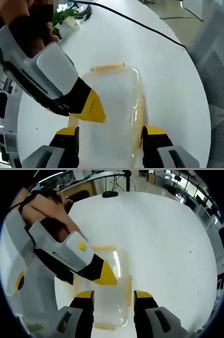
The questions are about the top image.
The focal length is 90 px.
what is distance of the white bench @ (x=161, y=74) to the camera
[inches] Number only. 7.2
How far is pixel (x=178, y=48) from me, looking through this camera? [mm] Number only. 186
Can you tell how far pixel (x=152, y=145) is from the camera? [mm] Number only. 59
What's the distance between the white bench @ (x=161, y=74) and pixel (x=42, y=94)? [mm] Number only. 223
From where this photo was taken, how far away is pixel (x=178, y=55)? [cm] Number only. 17.9
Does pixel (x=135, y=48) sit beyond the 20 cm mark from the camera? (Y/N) Y
